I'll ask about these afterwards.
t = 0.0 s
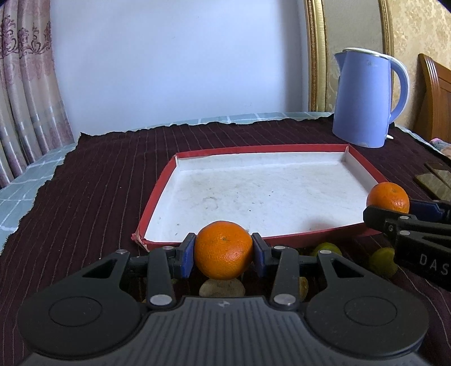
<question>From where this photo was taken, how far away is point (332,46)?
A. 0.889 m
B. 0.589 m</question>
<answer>B.</answer>
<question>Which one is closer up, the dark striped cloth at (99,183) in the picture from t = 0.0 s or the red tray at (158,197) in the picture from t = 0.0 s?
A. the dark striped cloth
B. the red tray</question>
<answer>B.</answer>
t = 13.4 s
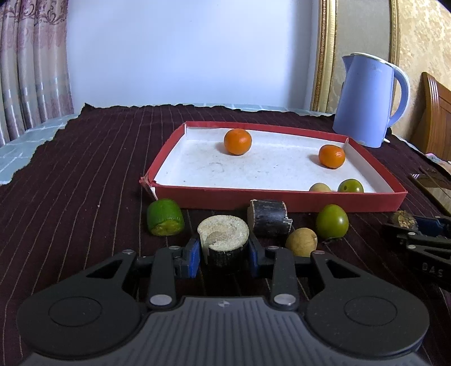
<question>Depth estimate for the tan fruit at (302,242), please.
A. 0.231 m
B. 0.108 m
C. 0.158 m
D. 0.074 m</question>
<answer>C.</answer>
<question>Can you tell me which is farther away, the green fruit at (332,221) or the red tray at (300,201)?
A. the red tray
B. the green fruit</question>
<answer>A.</answer>
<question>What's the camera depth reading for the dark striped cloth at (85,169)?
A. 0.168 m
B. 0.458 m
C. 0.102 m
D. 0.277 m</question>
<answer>D.</answer>
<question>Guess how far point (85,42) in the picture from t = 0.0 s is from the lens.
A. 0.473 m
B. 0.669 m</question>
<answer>B.</answer>
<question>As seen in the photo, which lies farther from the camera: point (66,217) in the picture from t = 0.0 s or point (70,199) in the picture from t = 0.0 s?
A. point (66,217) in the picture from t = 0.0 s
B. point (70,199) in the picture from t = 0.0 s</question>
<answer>B.</answer>
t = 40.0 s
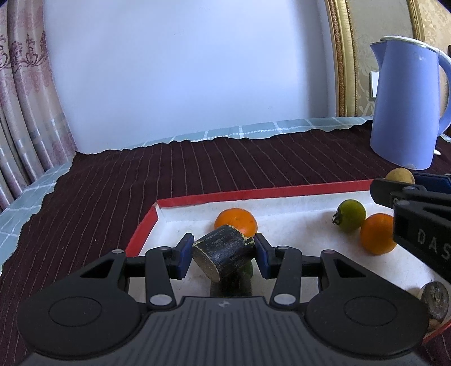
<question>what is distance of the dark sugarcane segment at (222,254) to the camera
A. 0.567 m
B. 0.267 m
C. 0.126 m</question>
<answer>C.</answer>
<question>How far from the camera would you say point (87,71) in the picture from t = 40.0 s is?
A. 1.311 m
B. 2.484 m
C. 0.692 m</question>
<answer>C.</answer>
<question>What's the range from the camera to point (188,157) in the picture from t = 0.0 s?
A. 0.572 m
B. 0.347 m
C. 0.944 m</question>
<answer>B.</answer>
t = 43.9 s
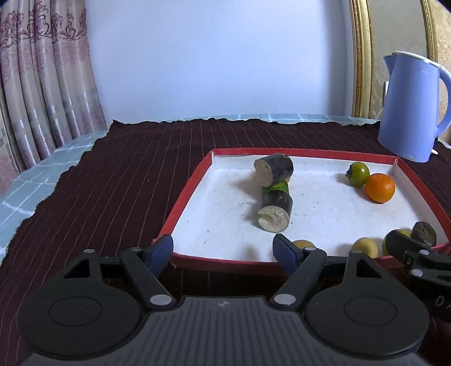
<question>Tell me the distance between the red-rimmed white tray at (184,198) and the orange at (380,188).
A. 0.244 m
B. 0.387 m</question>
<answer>A.</answer>
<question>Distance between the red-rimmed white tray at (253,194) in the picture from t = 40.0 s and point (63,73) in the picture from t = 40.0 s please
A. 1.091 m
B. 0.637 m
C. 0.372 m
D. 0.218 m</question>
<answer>A.</answer>
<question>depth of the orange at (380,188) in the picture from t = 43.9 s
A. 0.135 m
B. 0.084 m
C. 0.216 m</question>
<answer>C.</answer>
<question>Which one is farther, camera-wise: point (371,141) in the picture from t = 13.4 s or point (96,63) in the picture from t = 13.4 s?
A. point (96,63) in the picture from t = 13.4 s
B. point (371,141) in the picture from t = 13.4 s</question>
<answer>A.</answer>
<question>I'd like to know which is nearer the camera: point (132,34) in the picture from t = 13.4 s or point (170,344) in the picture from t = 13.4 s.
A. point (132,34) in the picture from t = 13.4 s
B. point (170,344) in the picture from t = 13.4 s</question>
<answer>B.</answer>
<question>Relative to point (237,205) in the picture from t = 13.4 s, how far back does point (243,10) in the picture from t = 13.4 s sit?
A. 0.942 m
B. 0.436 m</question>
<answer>B.</answer>
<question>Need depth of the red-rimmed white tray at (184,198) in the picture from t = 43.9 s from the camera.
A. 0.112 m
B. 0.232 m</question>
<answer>B.</answer>
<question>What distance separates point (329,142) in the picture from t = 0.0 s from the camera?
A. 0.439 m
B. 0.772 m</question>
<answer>A.</answer>
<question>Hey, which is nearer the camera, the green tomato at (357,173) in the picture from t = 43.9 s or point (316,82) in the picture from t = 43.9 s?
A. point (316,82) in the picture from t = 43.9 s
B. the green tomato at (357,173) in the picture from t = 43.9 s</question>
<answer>B.</answer>
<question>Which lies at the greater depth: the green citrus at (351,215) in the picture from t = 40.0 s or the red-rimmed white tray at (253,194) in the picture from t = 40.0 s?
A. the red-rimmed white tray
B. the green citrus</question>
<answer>A.</answer>
